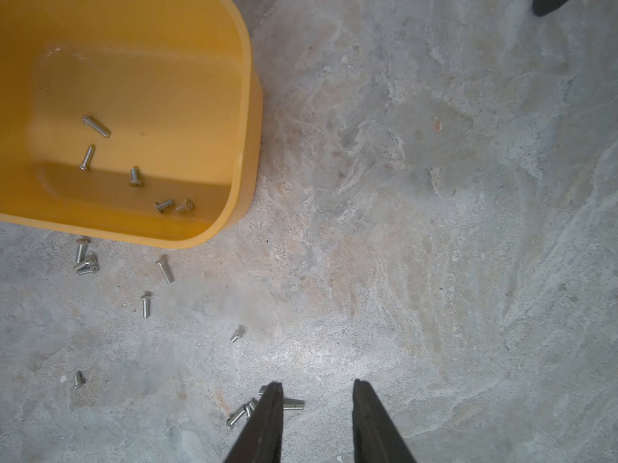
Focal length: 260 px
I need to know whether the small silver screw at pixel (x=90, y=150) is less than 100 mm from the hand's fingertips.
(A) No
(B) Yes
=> A
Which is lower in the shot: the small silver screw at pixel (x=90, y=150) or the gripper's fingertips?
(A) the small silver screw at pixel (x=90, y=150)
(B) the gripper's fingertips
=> B
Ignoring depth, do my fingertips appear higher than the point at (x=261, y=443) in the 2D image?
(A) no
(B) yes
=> B
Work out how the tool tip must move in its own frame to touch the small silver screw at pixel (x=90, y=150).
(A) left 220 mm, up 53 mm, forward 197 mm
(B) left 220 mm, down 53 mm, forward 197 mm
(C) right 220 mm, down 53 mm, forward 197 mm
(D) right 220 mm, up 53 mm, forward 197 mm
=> A
